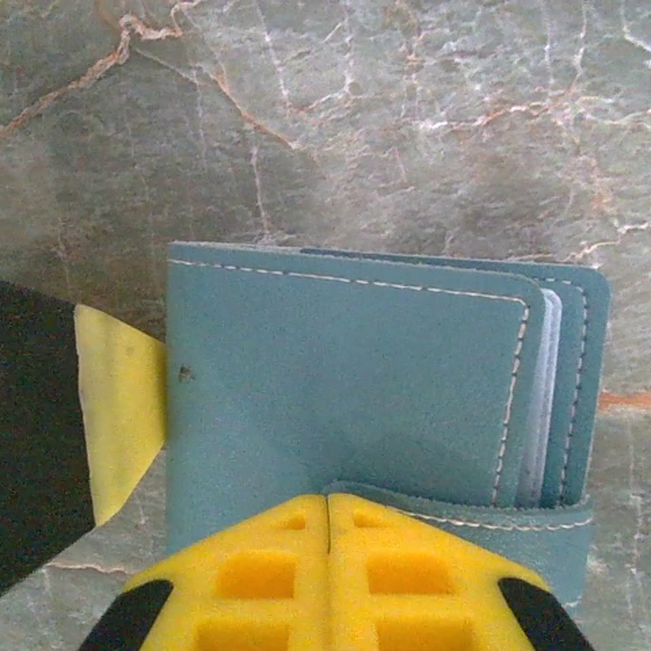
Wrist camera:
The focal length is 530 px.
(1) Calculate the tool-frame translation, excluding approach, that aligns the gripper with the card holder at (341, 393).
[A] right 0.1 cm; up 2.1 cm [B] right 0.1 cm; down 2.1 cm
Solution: A
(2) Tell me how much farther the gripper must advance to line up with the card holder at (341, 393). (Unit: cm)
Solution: 0.8 cm
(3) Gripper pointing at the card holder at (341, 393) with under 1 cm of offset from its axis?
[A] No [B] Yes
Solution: A
